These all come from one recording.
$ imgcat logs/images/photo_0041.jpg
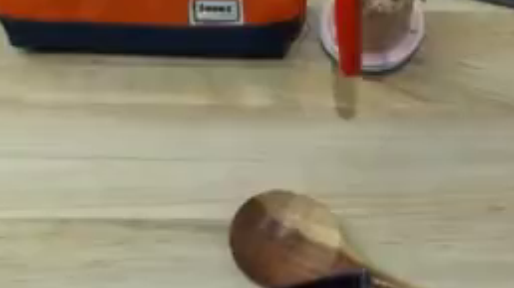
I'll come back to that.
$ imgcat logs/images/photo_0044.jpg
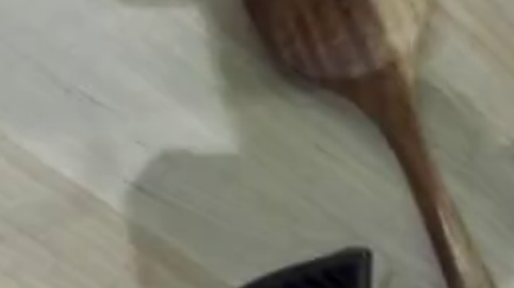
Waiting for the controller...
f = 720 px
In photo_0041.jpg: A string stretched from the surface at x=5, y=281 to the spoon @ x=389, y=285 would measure 25.7 cm.
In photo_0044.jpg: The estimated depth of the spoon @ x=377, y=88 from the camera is 27.9 cm.
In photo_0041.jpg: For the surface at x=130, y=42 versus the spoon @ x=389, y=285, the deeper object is the surface at x=130, y=42.
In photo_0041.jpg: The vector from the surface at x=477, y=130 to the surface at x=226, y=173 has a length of 19.2 cm.
